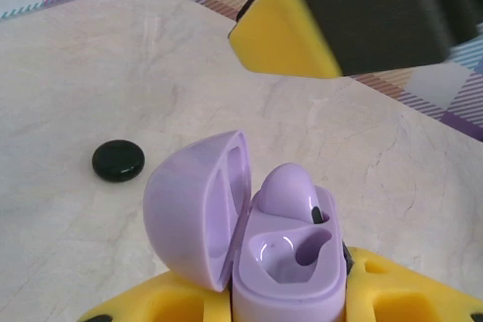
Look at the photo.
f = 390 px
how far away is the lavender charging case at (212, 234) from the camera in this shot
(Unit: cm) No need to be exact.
7 centimeters.
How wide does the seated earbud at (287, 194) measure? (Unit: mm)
12 millimeters.
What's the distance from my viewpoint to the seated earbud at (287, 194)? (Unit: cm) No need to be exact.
8 centimeters.
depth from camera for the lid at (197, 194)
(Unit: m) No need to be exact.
0.06 meters.
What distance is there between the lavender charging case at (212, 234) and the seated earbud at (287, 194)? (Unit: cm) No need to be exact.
2 centimeters.
